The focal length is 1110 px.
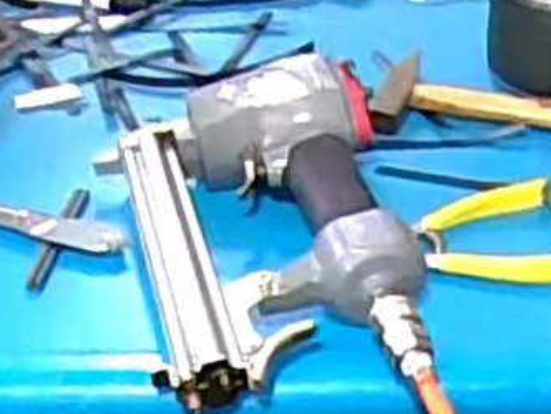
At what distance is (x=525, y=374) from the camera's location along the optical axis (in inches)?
21.95

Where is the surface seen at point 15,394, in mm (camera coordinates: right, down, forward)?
(-130, 94, 551)

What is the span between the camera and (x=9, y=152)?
2.459 ft

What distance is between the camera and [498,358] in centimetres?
56.7

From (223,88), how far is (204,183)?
0.060 metres

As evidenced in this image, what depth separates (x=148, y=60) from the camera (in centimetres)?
86.0

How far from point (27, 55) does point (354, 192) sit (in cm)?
36.9

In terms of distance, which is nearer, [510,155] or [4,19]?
[510,155]

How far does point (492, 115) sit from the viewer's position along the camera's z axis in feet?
2.512

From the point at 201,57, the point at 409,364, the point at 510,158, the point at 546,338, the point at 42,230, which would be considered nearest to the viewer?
the point at 409,364

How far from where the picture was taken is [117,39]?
892 millimetres

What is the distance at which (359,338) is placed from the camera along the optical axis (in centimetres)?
56.7

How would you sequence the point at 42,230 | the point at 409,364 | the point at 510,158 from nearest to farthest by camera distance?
the point at 409,364, the point at 42,230, the point at 510,158

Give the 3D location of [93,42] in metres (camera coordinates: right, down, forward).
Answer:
(-0.145, -0.131, 0.880)

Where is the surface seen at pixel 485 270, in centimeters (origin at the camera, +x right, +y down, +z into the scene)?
(11.3, 3.4, 61.1)

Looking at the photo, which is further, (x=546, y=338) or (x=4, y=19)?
(x=4, y=19)

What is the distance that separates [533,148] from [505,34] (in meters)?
0.096

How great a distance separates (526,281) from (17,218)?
294mm

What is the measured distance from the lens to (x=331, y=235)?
57.4 cm

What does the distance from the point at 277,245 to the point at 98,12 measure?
0.360 m

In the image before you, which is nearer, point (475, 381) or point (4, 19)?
point (475, 381)

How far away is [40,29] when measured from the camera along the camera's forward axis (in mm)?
898

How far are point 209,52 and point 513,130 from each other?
25.0 cm
